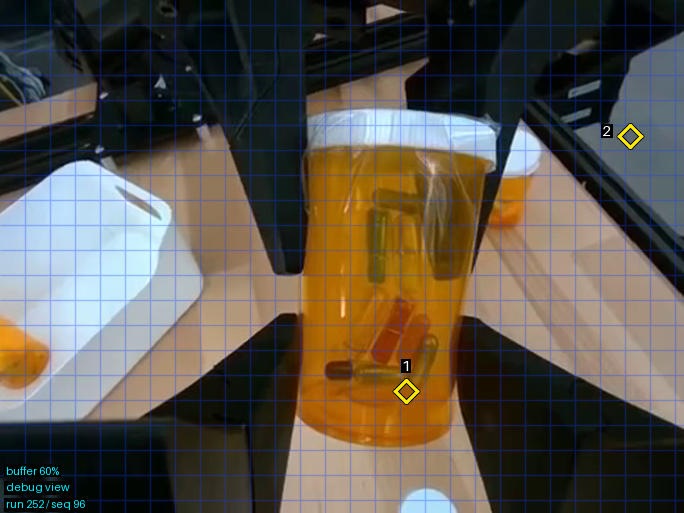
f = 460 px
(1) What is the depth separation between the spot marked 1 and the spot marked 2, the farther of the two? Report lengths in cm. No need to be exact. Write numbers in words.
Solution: one hundred twenty-five centimetres
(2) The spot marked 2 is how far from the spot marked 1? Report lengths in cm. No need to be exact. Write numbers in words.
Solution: one hundred fifty-five centimetres
